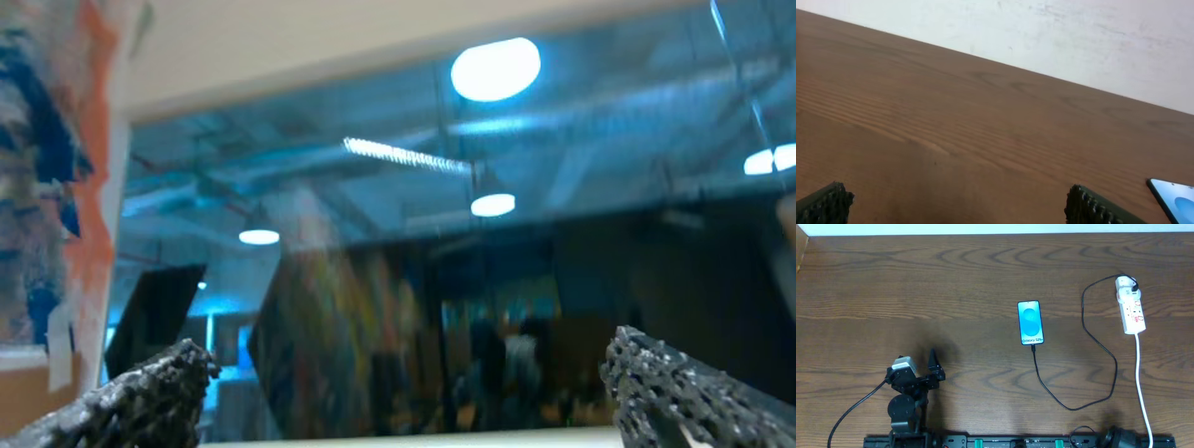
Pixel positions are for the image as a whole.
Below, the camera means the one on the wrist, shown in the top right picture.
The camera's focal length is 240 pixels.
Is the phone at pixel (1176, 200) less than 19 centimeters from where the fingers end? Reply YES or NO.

NO

